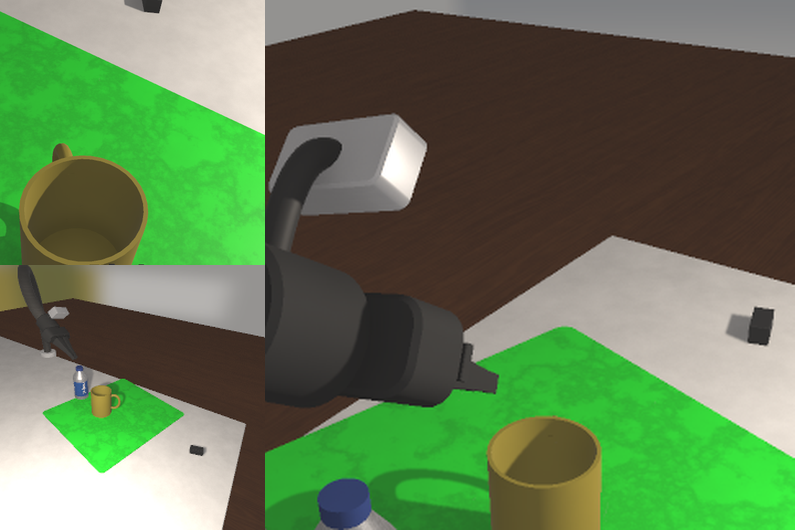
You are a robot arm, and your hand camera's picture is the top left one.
Input: Give me the range from the camera to the mug at pixel (80, 219).
Output: 37.3 centimetres
Input: Determine whether the block at pixel (151, 0) is positioned farther from the camera than the spot at pixel (72, 133). Write 1 for yes and 0 for no.
Output: 1
Input: How far away does the spot at pixel (48, 13) sit from the point where this was shot?
Output: 57.1 centimetres
Input: What's the distance between the mug at pixel (80, 219) and the block at pixel (151, 0)?
Output: 33.8 centimetres
Input: I want the one farther from the camera, the spot at pixel (161, 16) or the spot at pixel (192, 120).
Output: The spot at pixel (161, 16)
Input: Who's farther from the camera here, the spot at pixel (50, 6) or the spot at pixel (59, 96)?
Output: The spot at pixel (50, 6)
